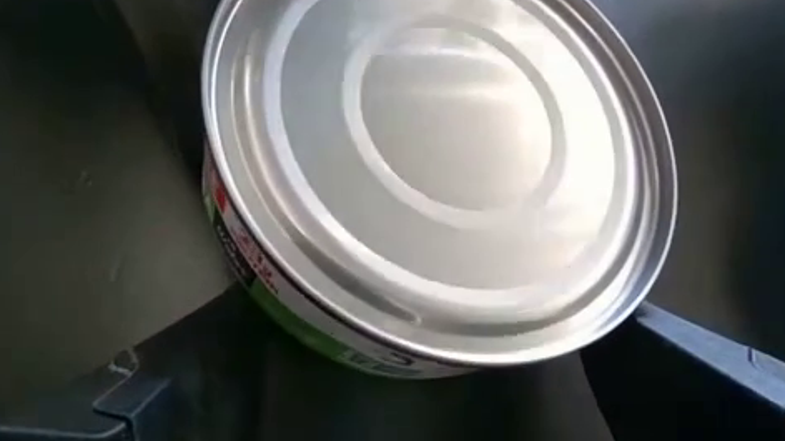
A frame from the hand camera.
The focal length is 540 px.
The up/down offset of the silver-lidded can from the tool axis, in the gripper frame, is 1.2 inches up.
